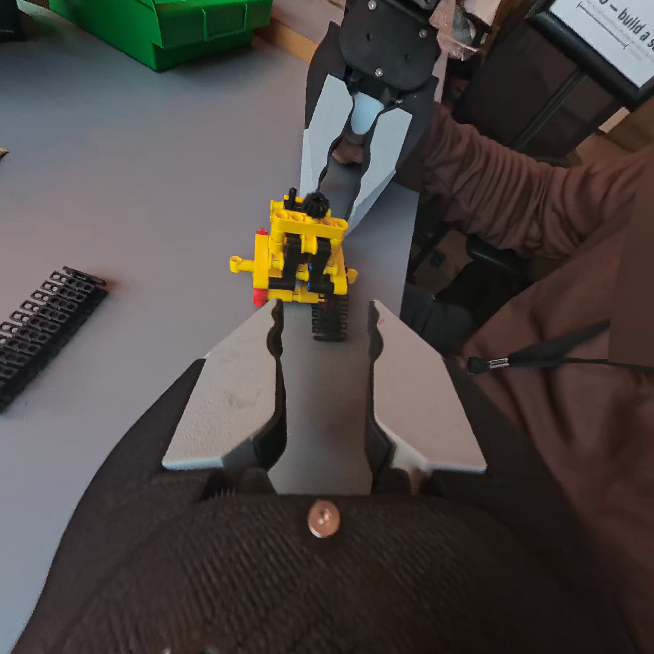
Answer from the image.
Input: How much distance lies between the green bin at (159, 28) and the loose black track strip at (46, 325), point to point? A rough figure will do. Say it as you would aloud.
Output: two hundred eighty-five millimetres
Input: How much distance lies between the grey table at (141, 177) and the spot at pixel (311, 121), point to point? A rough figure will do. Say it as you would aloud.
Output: one hundred thirty-six millimetres
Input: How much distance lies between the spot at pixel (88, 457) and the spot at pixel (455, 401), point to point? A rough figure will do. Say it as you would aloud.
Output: one hundred fifty-six millimetres
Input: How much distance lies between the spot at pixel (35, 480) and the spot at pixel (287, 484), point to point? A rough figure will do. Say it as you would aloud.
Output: one hundred seven millimetres
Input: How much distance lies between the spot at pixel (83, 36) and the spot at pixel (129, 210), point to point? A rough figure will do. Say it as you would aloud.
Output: two hundred forty-one millimetres
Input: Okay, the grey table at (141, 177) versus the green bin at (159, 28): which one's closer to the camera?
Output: the grey table
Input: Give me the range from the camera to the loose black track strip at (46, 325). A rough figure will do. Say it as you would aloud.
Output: one hundred thirty-seven millimetres
